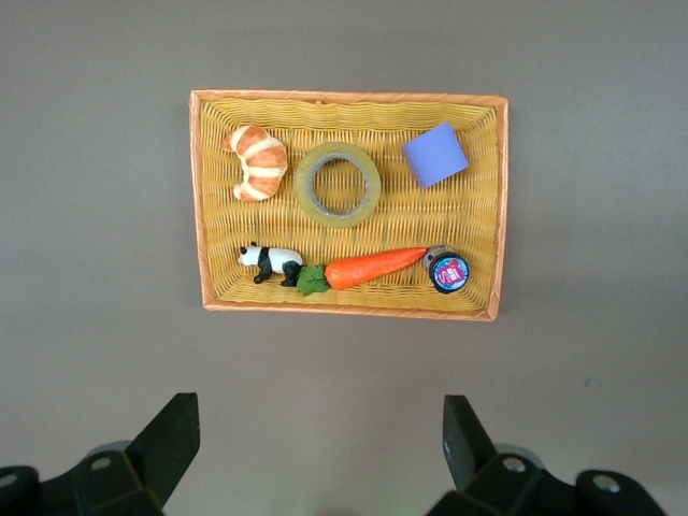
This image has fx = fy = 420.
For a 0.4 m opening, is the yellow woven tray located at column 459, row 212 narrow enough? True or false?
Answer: true
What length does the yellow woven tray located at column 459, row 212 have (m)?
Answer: roughly 0.398 m
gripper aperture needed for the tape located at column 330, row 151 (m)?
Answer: roughly 0.110 m
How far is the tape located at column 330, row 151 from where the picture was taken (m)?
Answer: roughly 0.533 m
